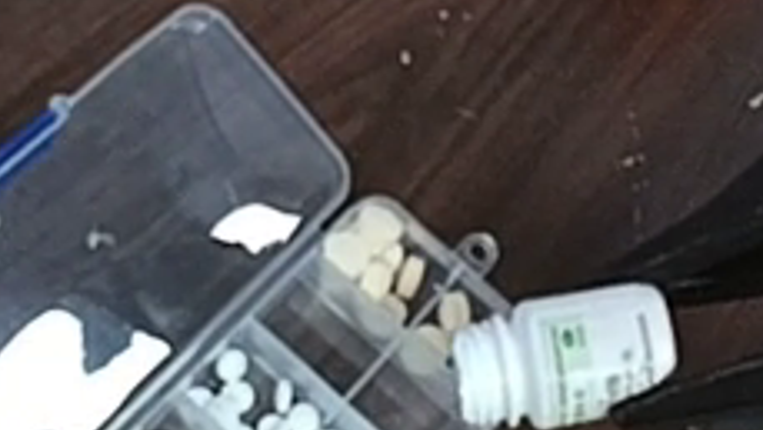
Prompt: To find the white bottle near (x=548, y=365) in a copy of this photo flipped top-to-bottom, should you look on the left or right?
Response: right

Prompt: For a narrow frame that holds only half the photo, right or left, which half should go in so the white bottle near (x=548, y=365) is included?
Response: right

